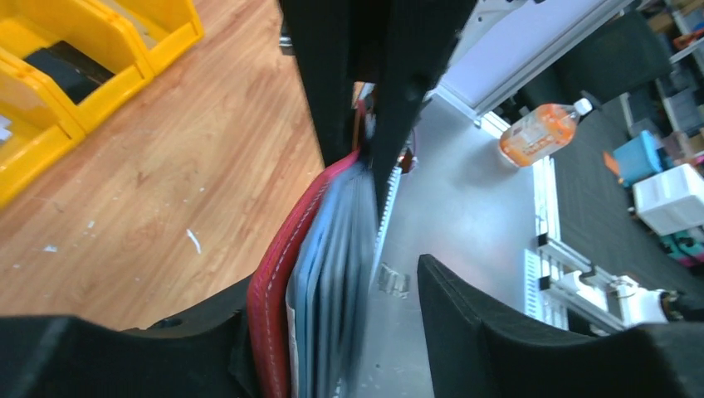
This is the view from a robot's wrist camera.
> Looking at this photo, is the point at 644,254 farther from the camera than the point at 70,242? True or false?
true
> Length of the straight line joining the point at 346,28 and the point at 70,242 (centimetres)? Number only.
41.5
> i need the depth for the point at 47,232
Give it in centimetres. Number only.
36.6
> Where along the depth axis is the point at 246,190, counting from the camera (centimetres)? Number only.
50.0
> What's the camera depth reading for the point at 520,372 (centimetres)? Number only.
4.8
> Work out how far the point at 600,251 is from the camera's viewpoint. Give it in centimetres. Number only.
266.5
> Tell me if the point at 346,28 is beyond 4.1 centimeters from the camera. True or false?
true
